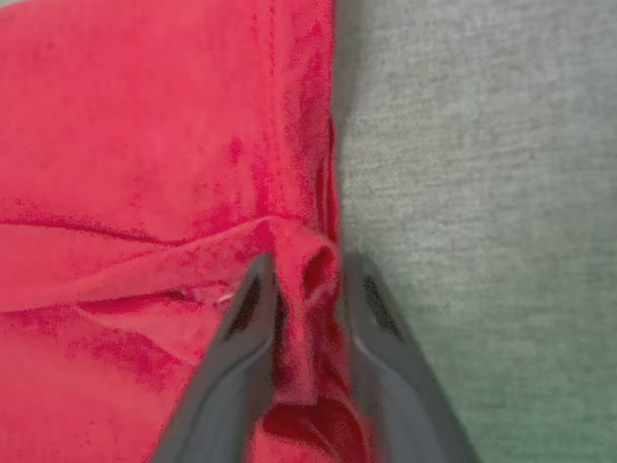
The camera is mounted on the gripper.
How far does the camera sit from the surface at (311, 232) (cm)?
10.0
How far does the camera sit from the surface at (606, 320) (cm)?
9.2
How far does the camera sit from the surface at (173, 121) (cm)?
11.2
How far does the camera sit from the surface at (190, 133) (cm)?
11.0
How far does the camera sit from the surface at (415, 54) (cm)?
10.6
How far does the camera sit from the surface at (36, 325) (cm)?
13.0
